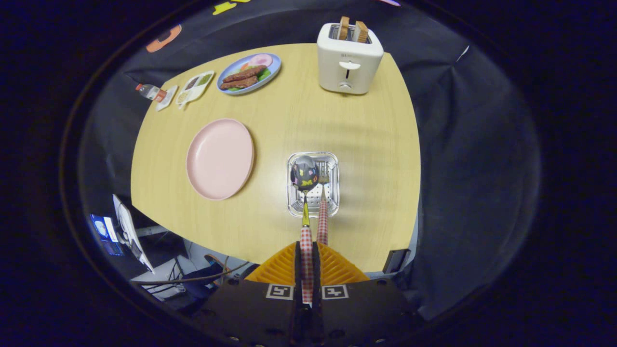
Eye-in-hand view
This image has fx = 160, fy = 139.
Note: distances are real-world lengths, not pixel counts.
point 335,288 distance from point 376,149:
31.7 cm.
point 260,261 ↔ point 399,235 distance:
32.9 cm.
point 226,148 camera distance:
32.2 cm.
